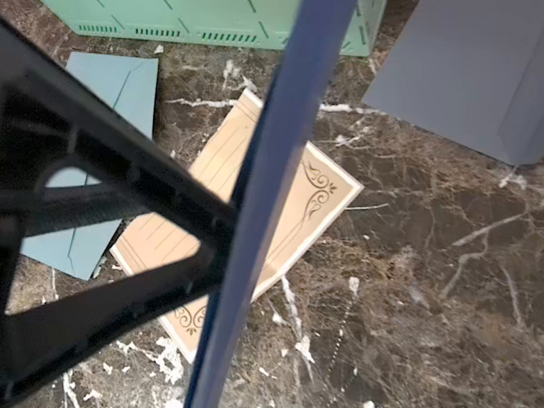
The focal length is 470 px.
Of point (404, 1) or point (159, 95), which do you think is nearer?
point (404, 1)

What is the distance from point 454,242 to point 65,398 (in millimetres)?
348

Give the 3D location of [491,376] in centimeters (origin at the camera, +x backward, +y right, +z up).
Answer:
(-32.9, 13.2, -10.2)

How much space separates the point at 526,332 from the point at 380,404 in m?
0.10

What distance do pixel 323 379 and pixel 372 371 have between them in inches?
1.33

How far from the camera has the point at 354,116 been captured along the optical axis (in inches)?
15.50

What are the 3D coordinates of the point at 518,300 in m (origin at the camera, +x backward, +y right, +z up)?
(-0.336, 0.150, -0.058)

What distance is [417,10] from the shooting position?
39.8 centimetres

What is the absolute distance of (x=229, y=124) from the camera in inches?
16.51

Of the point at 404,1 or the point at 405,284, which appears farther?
the point at 404,1

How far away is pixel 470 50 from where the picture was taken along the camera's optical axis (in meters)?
0.38

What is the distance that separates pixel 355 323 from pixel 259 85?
0.670ft

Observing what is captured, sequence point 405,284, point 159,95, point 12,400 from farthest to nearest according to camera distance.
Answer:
point 159,95 > point 405,284 > point 12,400

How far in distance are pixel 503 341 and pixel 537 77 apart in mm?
168

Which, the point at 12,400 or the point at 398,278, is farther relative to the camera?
the point at 398,278

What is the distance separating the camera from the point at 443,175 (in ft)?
1.20

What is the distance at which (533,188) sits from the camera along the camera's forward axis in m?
0.35

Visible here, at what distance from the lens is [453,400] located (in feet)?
1.08

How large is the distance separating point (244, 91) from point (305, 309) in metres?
0.19

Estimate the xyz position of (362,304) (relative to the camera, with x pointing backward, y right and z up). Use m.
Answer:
(-0.358, 0.060, -0.068)

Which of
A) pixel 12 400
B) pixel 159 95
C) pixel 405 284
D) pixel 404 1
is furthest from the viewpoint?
pixel 159 95

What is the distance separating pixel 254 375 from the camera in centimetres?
36.4

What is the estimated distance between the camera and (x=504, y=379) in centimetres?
32.7
